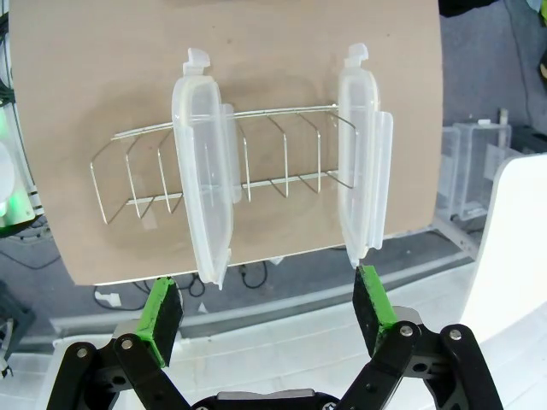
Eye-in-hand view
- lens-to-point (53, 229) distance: 37 cm
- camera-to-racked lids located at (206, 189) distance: 25 cm
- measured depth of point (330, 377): 124 cm
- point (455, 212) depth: 153 cm
